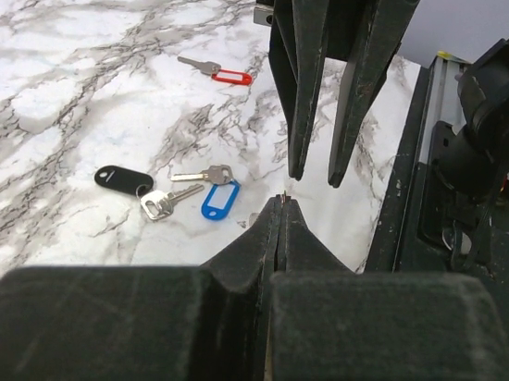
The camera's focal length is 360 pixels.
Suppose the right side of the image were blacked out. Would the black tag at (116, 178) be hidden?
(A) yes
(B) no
B
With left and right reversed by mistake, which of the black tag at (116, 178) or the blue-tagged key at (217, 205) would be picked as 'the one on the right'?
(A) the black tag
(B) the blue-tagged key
A
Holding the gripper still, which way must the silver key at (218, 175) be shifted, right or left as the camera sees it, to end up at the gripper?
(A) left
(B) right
B
